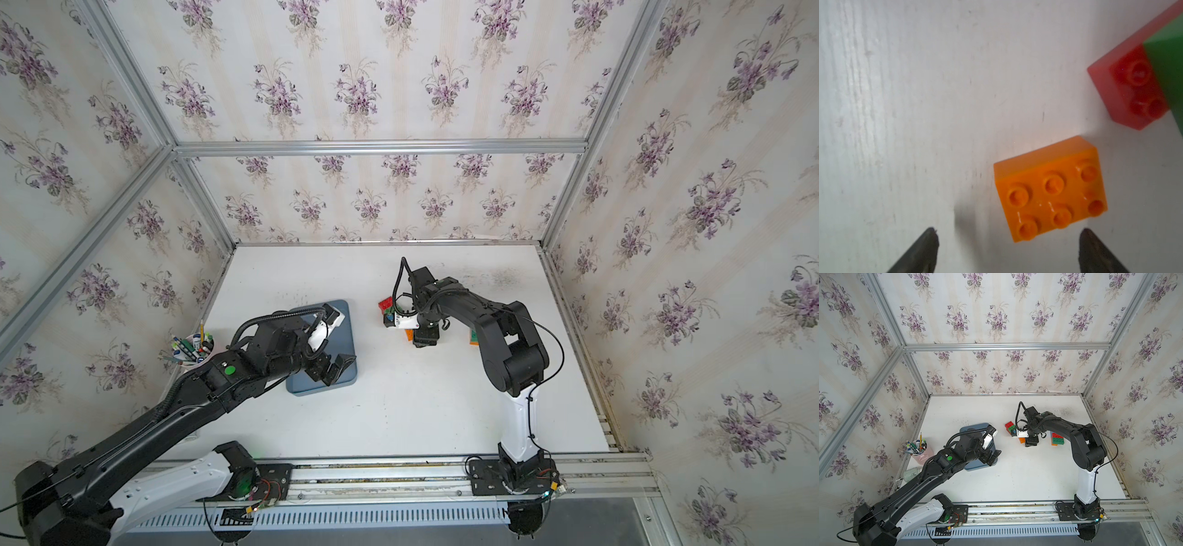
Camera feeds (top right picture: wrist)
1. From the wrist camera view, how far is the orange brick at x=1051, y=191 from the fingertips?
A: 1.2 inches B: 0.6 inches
A
